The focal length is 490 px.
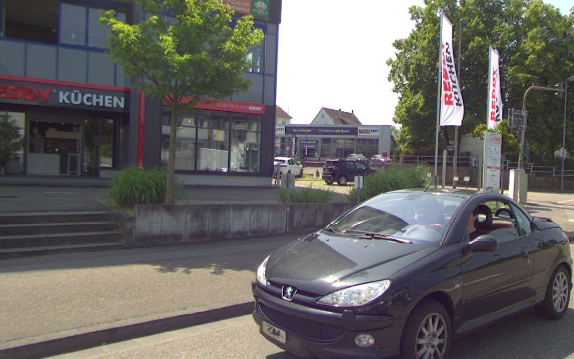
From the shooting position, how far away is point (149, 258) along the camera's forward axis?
7.80 metres

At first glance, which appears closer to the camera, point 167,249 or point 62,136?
point 167,249

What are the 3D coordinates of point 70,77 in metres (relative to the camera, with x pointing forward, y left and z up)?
(19.02, 8.24, 3.76)

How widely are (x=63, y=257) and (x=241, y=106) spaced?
48.2 feet

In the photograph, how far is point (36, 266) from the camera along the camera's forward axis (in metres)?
7.06

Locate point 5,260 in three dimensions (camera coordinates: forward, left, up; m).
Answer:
(7.44, 4.18, -1.15)

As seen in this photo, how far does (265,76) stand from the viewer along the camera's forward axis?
22376mm

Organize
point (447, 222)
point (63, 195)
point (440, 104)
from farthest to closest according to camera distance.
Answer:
point (440, 104) > point (63, 195) > point (447, 222)

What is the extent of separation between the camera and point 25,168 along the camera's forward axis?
75.0ft

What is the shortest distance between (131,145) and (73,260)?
1175cm

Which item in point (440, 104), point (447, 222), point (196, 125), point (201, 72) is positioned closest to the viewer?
point (447, 222)

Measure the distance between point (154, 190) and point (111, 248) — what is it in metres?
2.53

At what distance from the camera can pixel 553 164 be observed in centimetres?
4484

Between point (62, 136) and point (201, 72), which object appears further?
point (62, 136)

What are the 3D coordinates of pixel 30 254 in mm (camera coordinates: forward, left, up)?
(7866, 4029, -1143)

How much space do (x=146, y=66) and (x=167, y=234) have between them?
9.95ft

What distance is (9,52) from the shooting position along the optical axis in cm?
1817

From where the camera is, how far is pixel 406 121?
5091cm

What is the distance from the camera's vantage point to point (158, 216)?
9225 mm

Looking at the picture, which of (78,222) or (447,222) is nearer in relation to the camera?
(447,222)

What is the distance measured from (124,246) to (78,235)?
777mm

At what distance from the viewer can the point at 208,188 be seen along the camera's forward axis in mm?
20213

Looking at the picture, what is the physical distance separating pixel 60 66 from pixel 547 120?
42356mm
